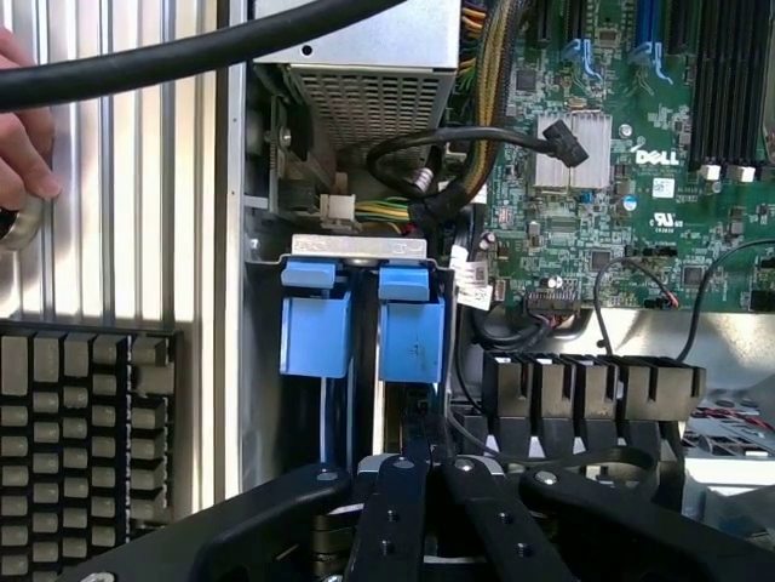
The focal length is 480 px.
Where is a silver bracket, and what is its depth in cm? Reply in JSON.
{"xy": [357, 247], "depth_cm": 15.7}
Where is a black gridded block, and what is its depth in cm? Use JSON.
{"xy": [73, 424], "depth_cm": 28.8}
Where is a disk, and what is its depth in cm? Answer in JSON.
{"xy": [409, 334], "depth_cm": 15.8}
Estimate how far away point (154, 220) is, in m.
0.31
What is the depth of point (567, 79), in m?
0.29
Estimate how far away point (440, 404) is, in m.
0.17
